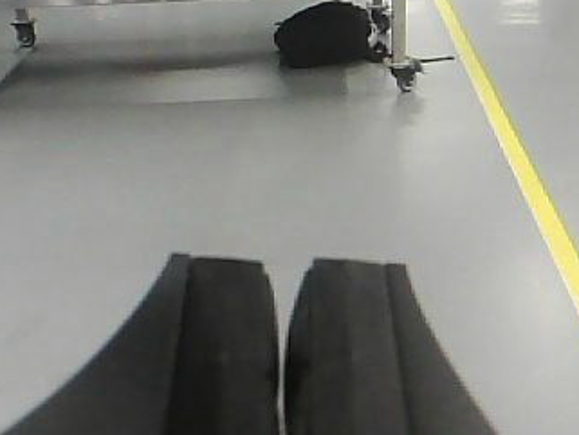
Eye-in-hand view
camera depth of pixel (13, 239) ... 202.1 centimetres
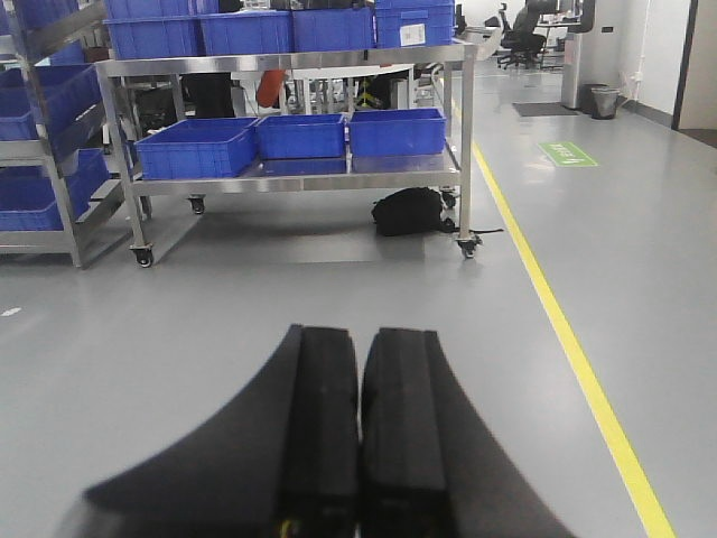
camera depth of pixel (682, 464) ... 128.3 centimetres
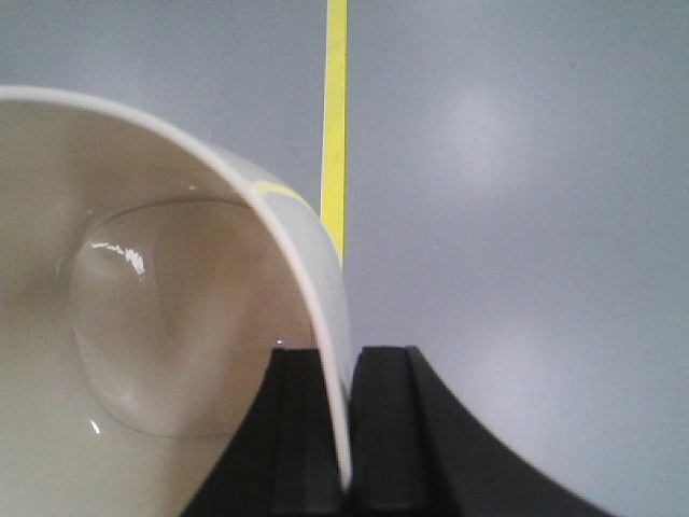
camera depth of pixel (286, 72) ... 144.2 centimetres
